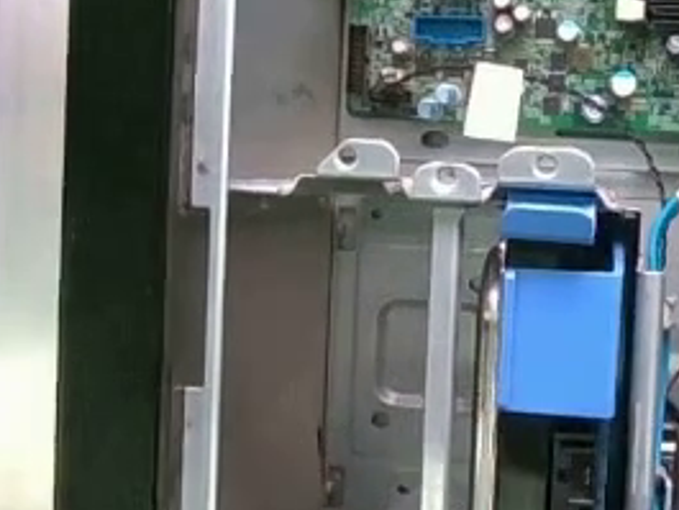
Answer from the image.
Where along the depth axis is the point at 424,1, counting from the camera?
32.5 centimetres
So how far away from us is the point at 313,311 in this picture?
33.5 centimetres
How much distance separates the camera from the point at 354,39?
33.1 centimetres
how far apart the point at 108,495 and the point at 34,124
22.8 centimetres
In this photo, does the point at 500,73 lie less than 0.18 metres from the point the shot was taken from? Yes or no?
no
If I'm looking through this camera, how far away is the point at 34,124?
38.7 centimetres
